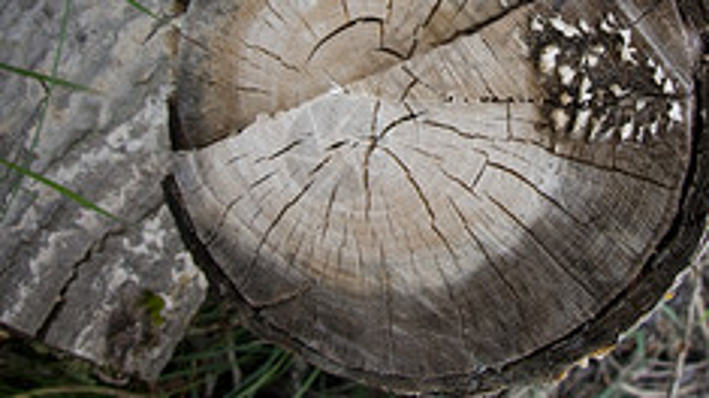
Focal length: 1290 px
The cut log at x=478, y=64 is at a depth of 0.573 m.
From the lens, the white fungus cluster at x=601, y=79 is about 0.563 m away.
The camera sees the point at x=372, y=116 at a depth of 0.582 m.
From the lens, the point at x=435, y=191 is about 0.580 m away.
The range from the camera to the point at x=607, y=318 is 0.578 m.
